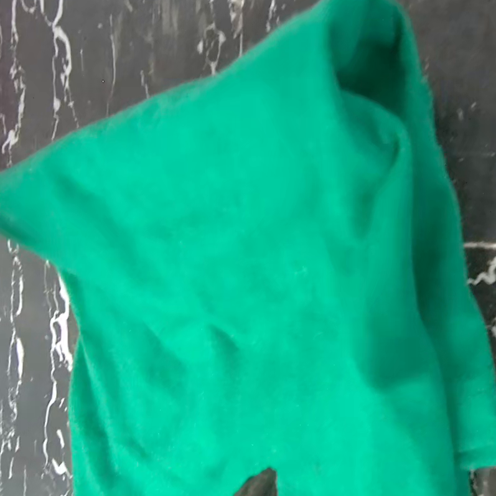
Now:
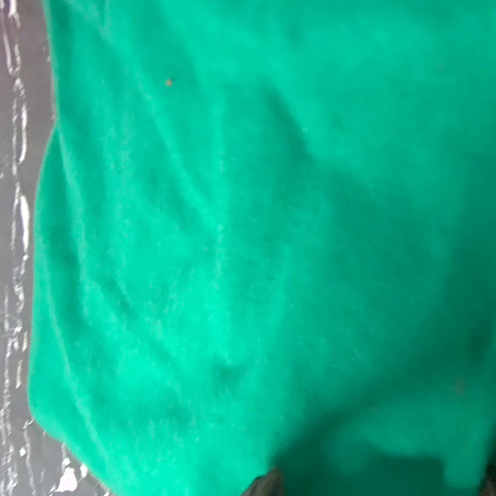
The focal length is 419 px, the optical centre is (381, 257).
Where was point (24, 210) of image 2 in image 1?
[19, 349]
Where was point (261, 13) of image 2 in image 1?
[181, 311]
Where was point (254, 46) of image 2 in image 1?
[178, 325]
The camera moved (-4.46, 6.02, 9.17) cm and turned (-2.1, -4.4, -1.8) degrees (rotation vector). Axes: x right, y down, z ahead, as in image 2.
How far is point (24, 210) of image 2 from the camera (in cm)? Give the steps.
Same point in image 1: (19, 349)
Lens distortion: small, but non-square pixels can throw off triangulation
Depth by eye ≈ 20.4 cm
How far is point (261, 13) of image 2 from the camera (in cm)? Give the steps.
Same point in image 1: (181, 311)
Lens distortion: small, but non-square pixels can throw off triangulation
Depth by eye ≈ 8.9 cm
